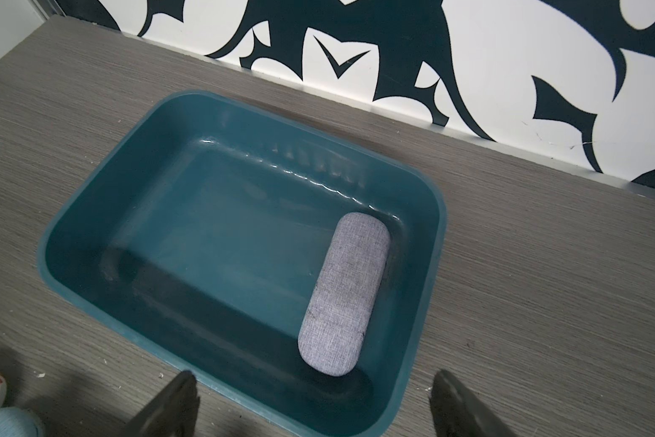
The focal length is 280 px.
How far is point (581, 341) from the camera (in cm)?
29.7
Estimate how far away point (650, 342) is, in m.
0.296
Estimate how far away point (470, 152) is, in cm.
40.4
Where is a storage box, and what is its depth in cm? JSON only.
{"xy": [237, 252], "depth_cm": 32.8}
